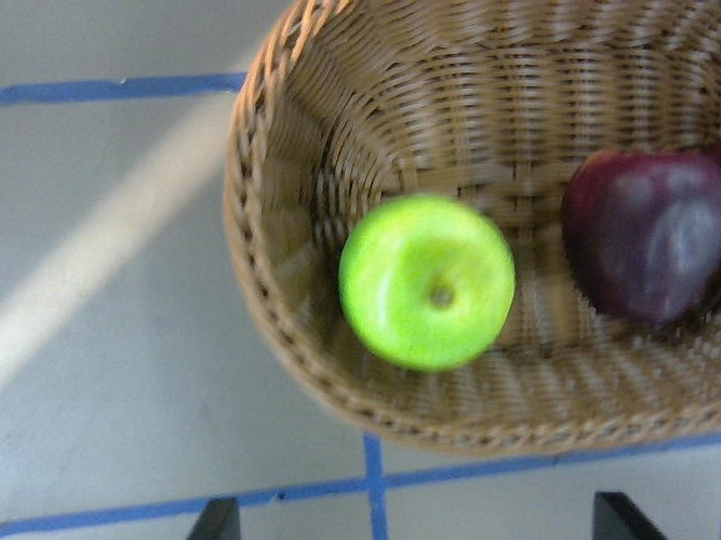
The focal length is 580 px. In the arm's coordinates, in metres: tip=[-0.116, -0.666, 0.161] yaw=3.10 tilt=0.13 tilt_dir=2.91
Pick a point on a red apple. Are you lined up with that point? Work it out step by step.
Red apple: pixel (646, 218)
Spot straight below the gripper: (365, 394)
Offset right in the picture ~ 0.128 m
Offset up in the picture ~ 0.077 m
Picture right, in the arm's axes = (cos(yaw), sin(yaw)) = (cos(3.10), sin(3.10)) = (-0.999, 0.042)
Picture up, in the arm's axes = (-sin(yaw), cos(yaw)) = (-0.042, -0.999)
Move = offset right * picture right + offset up * picture up = 0.128 * (-0.999, 0.042) + 0.077 * (-0.042, -0.999) = (-0.131, -0.072) m
Target = tip + move = (-0.116, -0.666) + (-0.131, -0.072) = (-0.247, -0.738) m
Length of the move = sqrt((-0.131)**2 + (-0.072)**2) = 0.149 m
Lined up (within 0.02 m)? 0.149 >= 0.02, so no
